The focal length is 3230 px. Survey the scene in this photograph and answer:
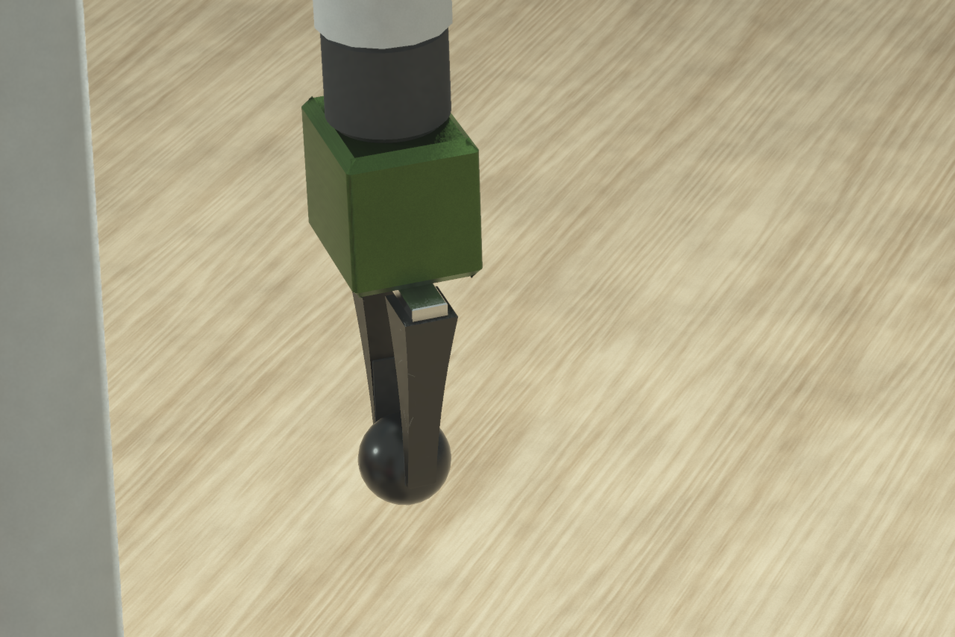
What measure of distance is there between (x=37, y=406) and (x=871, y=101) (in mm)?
1245

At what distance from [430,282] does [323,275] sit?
0.574 m

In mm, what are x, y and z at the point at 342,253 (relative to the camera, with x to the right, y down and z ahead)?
(-54, -26, 1299)

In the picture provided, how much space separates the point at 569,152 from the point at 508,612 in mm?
514

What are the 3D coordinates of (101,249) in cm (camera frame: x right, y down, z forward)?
(-22.2, -4.1, 190.5)

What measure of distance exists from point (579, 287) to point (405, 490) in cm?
51.2

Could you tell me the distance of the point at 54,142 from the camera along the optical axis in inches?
34.44

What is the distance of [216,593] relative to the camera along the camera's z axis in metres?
1.584

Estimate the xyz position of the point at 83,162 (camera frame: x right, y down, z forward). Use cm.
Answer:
(-10.8, -4.3, 89.0)

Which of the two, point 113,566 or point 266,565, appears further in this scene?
point 266,565

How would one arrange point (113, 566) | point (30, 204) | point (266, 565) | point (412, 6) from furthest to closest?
point (266, 565) → point (412, 6) → point (113, 566) → point (30, 204)

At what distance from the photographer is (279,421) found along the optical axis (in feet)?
5.674

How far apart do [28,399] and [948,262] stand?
3.484 feet

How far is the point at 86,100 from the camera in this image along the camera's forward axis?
2.923 feet

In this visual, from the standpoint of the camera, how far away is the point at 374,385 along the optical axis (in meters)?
1.381

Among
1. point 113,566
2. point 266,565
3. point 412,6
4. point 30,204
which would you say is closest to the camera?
point 30,204

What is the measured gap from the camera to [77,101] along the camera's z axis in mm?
880

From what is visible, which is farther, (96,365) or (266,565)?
(266,565)

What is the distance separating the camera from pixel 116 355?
1.793 meters

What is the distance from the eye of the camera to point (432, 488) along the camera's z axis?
1369 millimetres

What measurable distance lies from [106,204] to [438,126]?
0.704m

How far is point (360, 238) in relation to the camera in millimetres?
1281

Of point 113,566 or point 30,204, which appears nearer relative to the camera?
point 30,204
